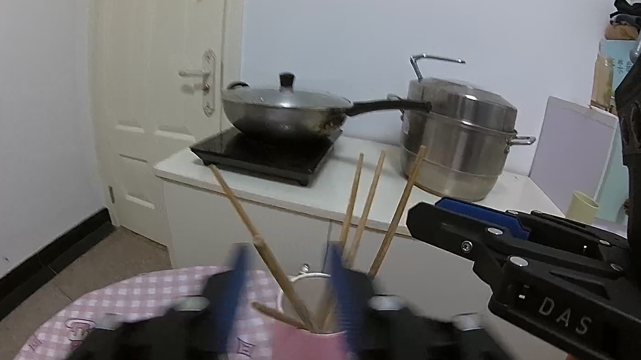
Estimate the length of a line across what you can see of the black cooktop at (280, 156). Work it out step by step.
True span: about 27.5 cm
Endpoints: (197, 155), (327, 158)
Span in the image = sqrt((327 - 197)^2 + (158 - 155)^2) = 130 px
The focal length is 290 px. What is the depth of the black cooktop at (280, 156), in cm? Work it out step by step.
Distance = focal length * true span / span in the image = 290 * 27.5 / 130 = 61.3 cm
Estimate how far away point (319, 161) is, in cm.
57.3
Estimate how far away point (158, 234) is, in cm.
144.9
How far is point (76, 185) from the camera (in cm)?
129.9
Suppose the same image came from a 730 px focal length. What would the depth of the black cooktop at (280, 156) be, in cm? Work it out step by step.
Distance = focal length * true span / span in the image = 730 * 27.5 / 130 = 154.4 cm
